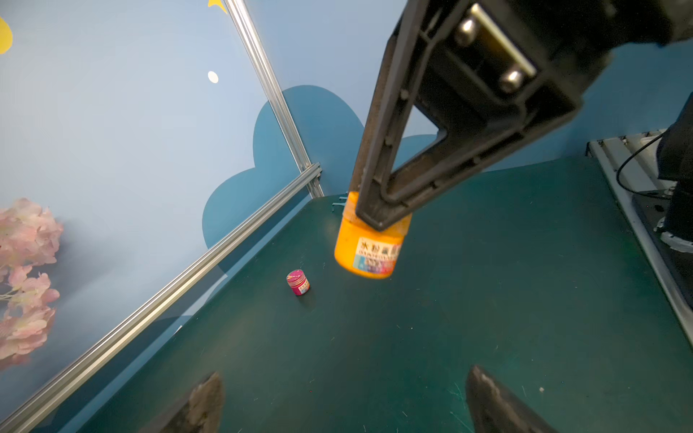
[INFO] more remote of the small pink jar at pixel (298, 282) and the printed label at pixel (376, 254): The small pink jar
[INFO] the printed label at pixel (376, 254) width estimate: 17 mm
